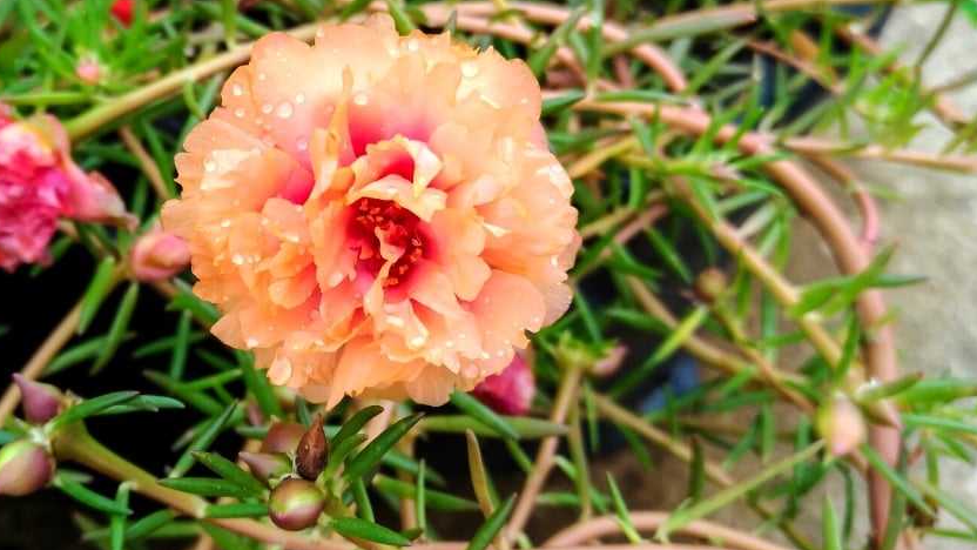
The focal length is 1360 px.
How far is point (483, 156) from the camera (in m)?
0.14
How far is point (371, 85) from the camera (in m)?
0.15
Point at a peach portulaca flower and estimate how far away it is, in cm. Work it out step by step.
Location: (376, 213)
Endpoints: (176, 156), (565, 272)
Span in the image = √((565 − 176)² + (272 − 156)²) = 406 px
Real span ≈ 4.4 cm
Depth = focal length × real span / span in the image = 1360 × 4.4 / 406 = 14.7 cm
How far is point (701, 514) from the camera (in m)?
0.20
